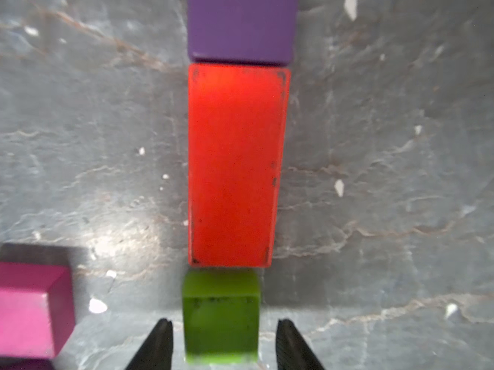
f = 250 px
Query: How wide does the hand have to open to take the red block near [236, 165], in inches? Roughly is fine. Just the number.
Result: 1
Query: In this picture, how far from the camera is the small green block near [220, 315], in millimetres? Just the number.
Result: 92
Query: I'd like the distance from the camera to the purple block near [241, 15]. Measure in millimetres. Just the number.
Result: 66
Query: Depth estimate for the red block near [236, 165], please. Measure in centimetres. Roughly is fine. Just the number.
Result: 8
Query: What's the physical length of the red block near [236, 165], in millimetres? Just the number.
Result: 59
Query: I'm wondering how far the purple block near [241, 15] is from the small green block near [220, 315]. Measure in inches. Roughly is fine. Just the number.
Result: 4
